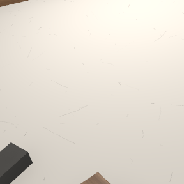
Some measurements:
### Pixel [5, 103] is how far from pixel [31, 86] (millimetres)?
42 mm

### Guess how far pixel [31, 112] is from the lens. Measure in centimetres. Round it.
48 cm

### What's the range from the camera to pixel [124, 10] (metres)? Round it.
0.64 m

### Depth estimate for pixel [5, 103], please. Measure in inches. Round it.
20 in

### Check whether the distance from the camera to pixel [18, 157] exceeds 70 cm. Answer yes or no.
No

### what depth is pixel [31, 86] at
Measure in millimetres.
520 mm

